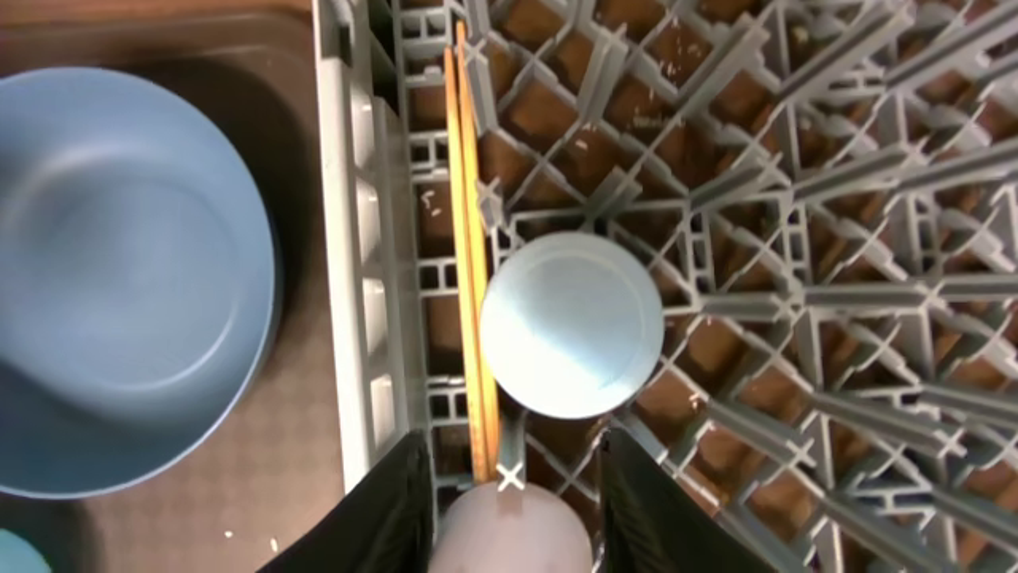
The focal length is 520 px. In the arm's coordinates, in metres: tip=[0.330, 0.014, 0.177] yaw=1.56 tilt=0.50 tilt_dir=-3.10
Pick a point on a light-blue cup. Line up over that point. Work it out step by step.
Light-blue cup: pixel (575, 325)
Going straight down, the gripper lands at: (515, 373)
Error right in the picture ≈ 0.020 m
Error up in the picture ≈ 0.026 m
Picture right, in the arm's axes = (cos(yaw), sin(yaw)) = (cos(1.56), sin(1.56)) = (0.011, 1.000)
Picture up, in the arm's axes = (-sin(yaw), cos(yaw)) = (-1.000, 0.011)
Move = error right × picture right + error up × picture up = 0.020 × (0.011, 1.000) + 0.026 × (-1.000, 0.011) = (-0.026, 0.020) m
Target = tip + move = (0.330, 0.014) + (-0.026, 0.020) = (0.304, 0.034) m
Distance to move = √((-0.026)² + 0.020²) = 0.033 m
Lined up before the move (within 0.02 m)? 0.033 ≥ 0.02, so no
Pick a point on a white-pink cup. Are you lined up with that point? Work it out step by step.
White-pink cup: pixel (512, 534)
Going straight down, the gripper lands at: (515, 373)
Error right in the picture ≈ 0.000 m
Error up in the picture ≈ -0.060 m
Picture right, in the arm's axes = (cos(yaw), sin(yaw)) = (cos(1.56), sin(1.56)) = (0.011, 1.000)
Picture up, in the arm's axes = (-sin(yaw), cos(yaw)) = (-1.000, 0.011)
Move = error right × picture right + error up × picture up = 0.000 × (0.011, 1.000) + (-0.060) × (-1.000, 0.011) = (0.060, -0.001) m
Target = tip + move = (0.330, 0.014) + (0.060, -0.001) = (0.390, 0.013) m
Distance to move = √(0.060² + (-0.001)²) = 0.060 m
Lined up (within 0.02 m)? 0.060 ≥ 0.02, so no
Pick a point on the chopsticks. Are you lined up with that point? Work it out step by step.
Chopsticks: pixel (474, 239)
Going straight down, the gripper lands at: (515, 373)
Error right in the picture ≈ -0.021 m
Error up in the picture ≈ 0.068 m
Picture right, in the arm's axes = (cos(yaw), sin(yaw)) = (cos(1.56), sin(1.56)) = (0.011, 1.000)
Picture up, in the arm's axes = (-sin(yaw), cos(yaw)) = (-1.000, 0.011)
Move = error right × picture right + error up × picture up = -0.021 × (0.011, 1.000) + 0.068 × (-1.000, 0.011) = (-0.068, -0.020) m
Target = tip + move = (0.330, 0.014) + (-0.068, -0.020) = (0.262, -0.006) m
Distance to move = √((-0.068)² + (-0.020)²) = 0.071 m
Lined up (within 0.02 m)? 0.071 ≥ 0.02, so no
